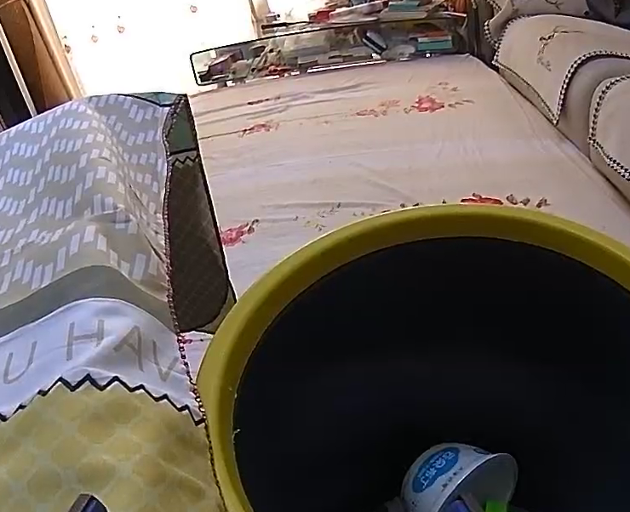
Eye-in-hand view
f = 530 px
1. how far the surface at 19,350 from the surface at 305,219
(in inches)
42.3 inches.
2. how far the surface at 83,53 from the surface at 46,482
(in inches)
115.5 inches.
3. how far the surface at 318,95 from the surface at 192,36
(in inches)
39.6 inches.
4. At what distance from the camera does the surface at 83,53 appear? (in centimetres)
253.5 centimetres.
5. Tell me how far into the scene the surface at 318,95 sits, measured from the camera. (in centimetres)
198.8 centimetres.
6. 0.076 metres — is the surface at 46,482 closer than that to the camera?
No.
